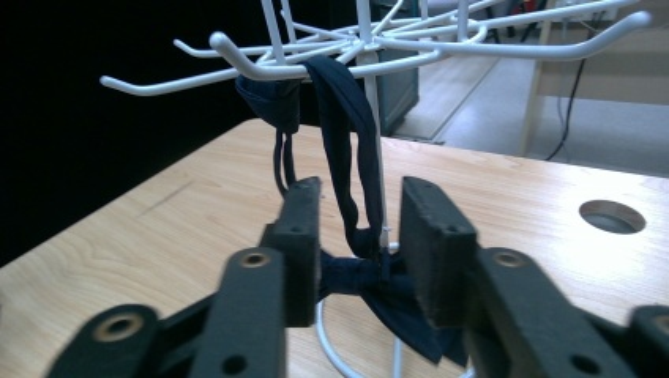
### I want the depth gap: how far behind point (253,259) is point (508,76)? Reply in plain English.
89.9 inches more distance.

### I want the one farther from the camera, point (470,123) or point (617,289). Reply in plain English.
Point (470,123) is further.

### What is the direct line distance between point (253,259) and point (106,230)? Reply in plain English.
Approximately 16.9 inches.

